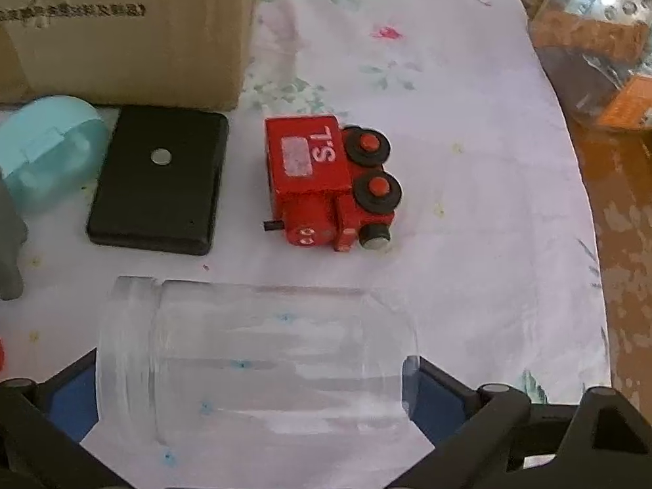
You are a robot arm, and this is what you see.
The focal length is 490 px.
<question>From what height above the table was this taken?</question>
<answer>0.175 m</answer>
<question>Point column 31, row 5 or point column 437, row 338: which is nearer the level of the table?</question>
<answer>Point column 437, row 338</answer>
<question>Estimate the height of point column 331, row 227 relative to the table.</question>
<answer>0.019 m</answer>
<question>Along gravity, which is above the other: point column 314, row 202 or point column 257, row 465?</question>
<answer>Point column 314, row 202</answer>
